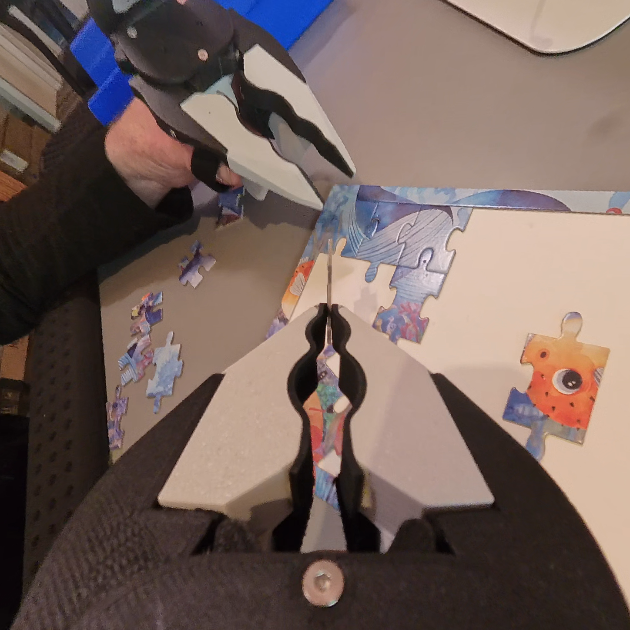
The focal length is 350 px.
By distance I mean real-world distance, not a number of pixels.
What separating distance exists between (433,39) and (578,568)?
0.37 metres

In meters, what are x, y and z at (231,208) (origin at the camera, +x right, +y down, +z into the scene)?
(-0.081, -0.103, 0.361)

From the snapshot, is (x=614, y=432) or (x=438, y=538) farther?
(x=614, y=432)

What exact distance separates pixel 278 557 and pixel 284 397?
3.9 cm

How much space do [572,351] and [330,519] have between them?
0.519ft

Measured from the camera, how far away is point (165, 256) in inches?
15.43

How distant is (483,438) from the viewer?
7.3 centimetres

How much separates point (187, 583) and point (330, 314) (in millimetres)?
96

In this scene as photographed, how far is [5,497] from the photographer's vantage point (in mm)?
324

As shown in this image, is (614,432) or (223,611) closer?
(223,611)

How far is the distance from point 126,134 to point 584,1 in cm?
33.5

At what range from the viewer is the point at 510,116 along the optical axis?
23.6cm

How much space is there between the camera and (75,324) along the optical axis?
1.311 feet

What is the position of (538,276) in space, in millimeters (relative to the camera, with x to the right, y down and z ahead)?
(123, -20, 189)

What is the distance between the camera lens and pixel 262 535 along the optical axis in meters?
0.07

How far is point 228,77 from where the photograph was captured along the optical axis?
25.7cm

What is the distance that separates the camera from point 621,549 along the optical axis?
0.13 meters

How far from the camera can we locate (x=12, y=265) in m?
0.40

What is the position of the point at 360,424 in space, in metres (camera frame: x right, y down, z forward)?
(0.011, 0.025, 0.078)

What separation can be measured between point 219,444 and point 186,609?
0.03 m
